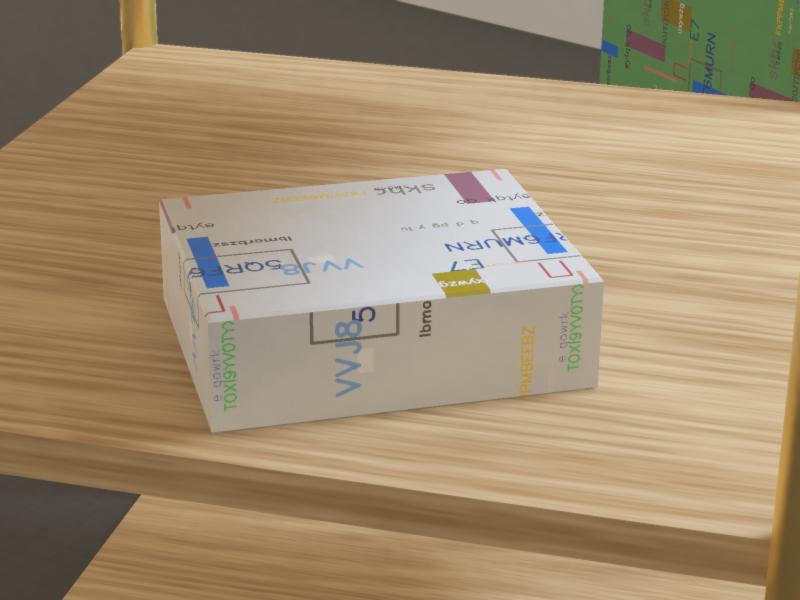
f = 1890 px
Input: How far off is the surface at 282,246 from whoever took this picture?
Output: Roughly 46.1 centimeters.
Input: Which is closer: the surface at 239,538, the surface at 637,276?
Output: The surface at 637,276.
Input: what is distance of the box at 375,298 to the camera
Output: Roughly 43.4 centimeters.
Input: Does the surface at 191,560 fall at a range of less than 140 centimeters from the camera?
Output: Yes.
